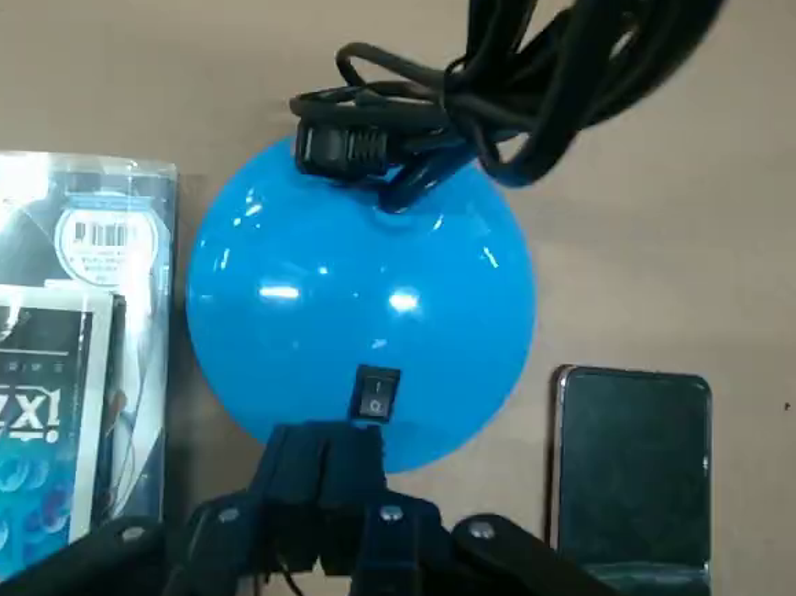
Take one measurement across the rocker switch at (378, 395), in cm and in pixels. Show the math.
Real size ≈ 1.4 cm
Opposite edges: (354, 391), (394, 398)
Apparent size = √((394 - 354)² + (398 - 391)²) = 41 px
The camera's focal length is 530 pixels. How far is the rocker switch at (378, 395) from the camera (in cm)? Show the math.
Depth = focal length · real size / apparent size = 530 · 1.4 / 41 = 18.1 cm
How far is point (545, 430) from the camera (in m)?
0.226
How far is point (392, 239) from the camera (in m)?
0.206
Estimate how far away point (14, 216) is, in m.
0.186
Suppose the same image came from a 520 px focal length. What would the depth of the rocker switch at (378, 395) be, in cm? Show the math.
Depth = focal length · real size / apparent size = 520 · 1.4 / 41 = 17.8 cm
